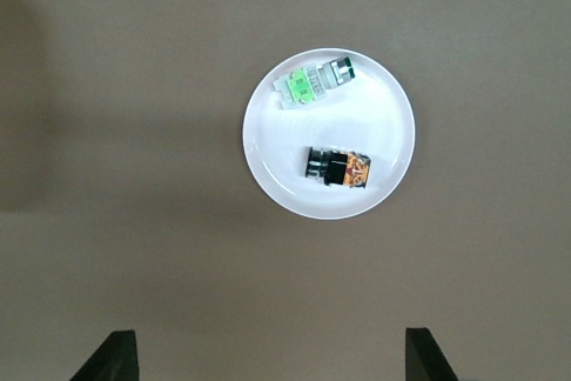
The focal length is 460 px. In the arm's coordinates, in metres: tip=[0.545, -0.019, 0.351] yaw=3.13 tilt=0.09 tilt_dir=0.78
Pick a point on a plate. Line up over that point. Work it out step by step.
Plate: pixel (275, 164)
Where the gripper would land: (308, 171)
Error right in the image ≈ -0.037 m
Error up in the image ≈ 0.006 m
Image right, in the arm's axes = (cos(yaw), sin(yaw)) = (cos(3.13), sin(3.13)) = (-1.000, 0.012)
Image up, in the arm's axes = (-sin(yaw), cos(yaw)) = (-0.012, -1.000)
Move = error right × image right + error up × image up = -0.037 × (-1.000, 0.012) + 0.006 × (-0.012, -1.000) = (0.037, -0.006) m
New position = tip + move = (0.545, -0.019) + (0.037, -0.006) = (0.582, -0.025) m
Length of the move = √(0.037² + (-0.006)²) = 0.037 m
Lined up to begin with (within 0.02 m)? 0.037 ≥ 0.02, so no
